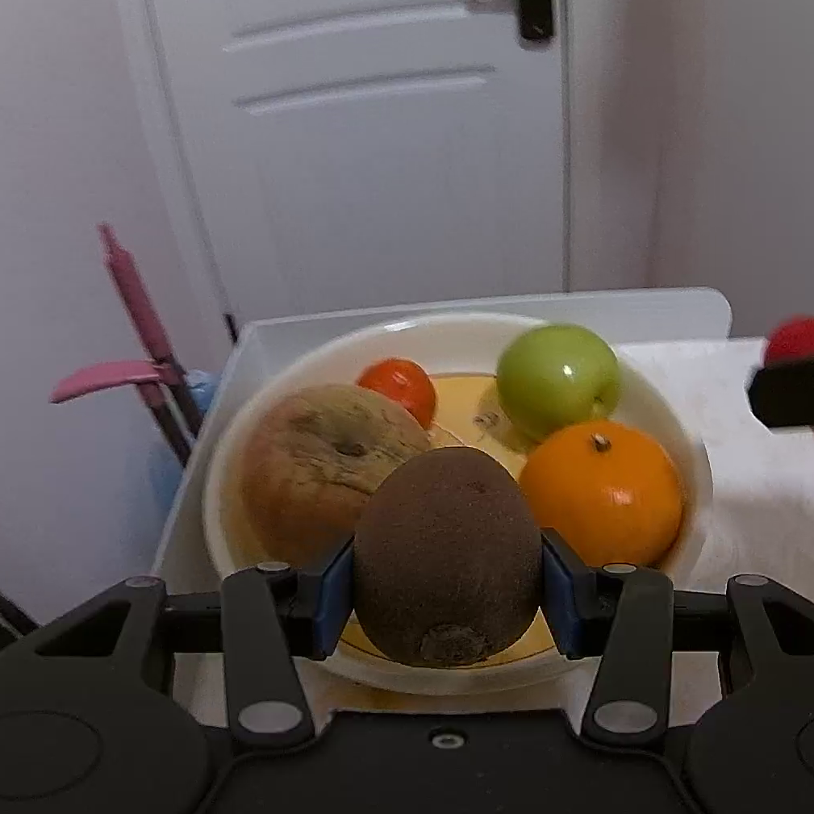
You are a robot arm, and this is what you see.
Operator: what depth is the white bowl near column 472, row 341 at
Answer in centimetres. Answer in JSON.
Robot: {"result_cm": 30.9}
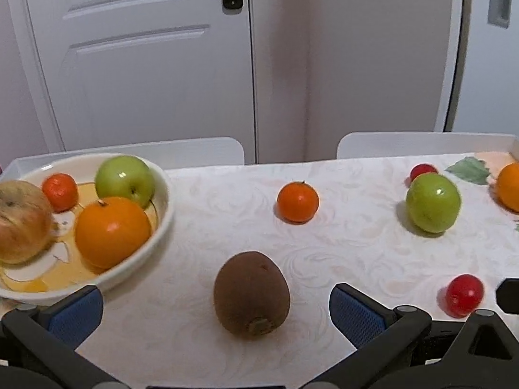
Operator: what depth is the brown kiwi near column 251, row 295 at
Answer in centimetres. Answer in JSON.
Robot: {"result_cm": 21.4}
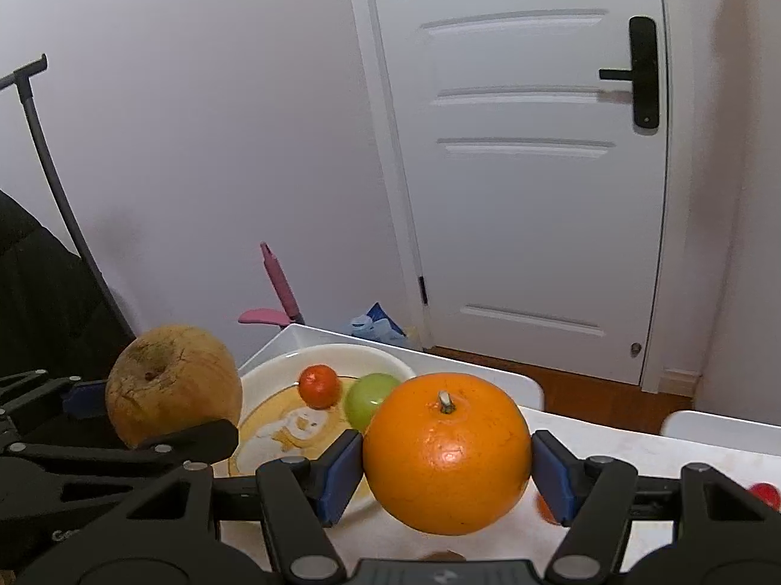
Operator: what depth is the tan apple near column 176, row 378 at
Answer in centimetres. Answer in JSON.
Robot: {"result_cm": 16.5}
